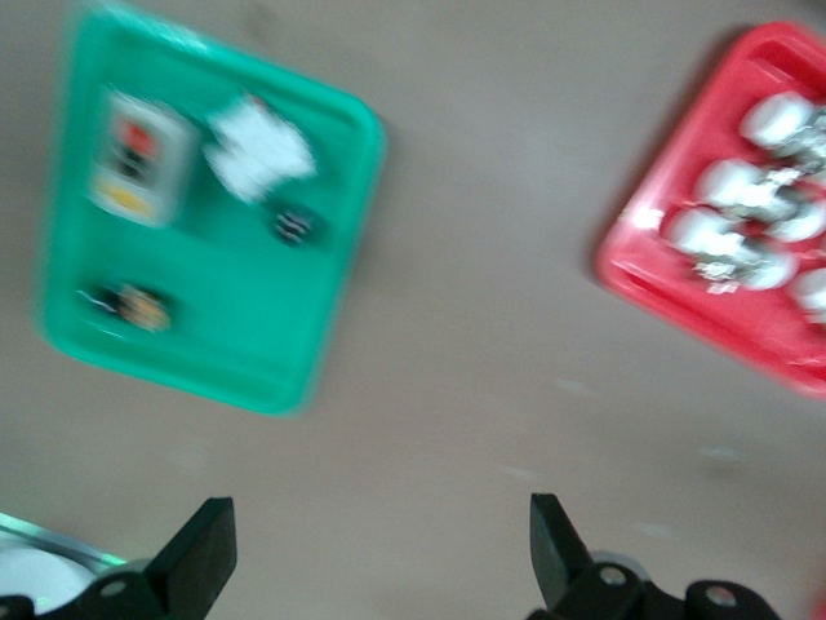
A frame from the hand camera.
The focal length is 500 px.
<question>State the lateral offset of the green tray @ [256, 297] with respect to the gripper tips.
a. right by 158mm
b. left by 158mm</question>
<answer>b. left by 158mm</answer>
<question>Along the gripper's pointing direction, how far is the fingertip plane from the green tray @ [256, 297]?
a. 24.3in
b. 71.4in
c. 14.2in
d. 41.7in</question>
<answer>c. 14.2in</answer>
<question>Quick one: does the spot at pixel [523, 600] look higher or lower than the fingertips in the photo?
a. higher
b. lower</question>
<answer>b. lower</answer>
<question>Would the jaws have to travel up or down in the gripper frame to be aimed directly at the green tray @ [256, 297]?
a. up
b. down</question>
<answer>a. up</answer>
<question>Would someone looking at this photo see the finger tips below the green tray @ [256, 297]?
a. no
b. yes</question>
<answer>b. yes</answer>
